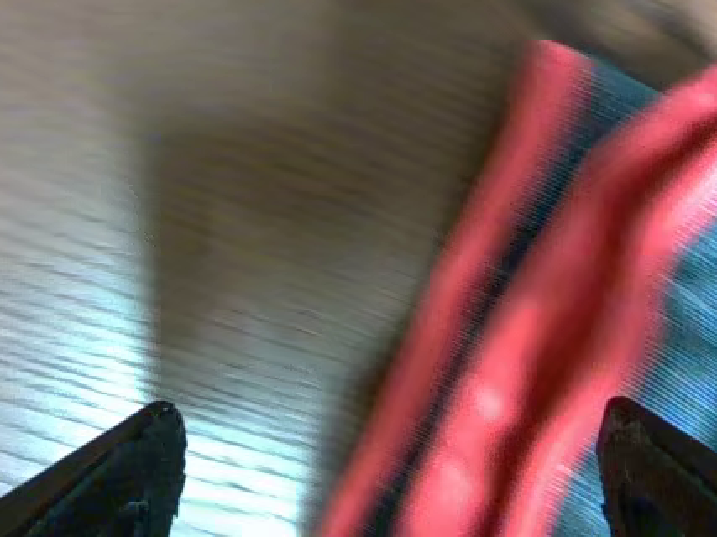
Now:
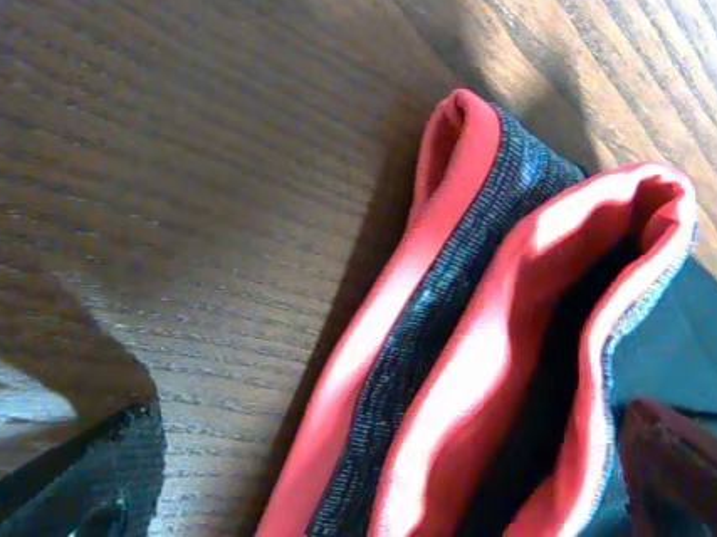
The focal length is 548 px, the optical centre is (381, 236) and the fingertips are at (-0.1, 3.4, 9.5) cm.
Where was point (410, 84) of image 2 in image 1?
[503, 46]
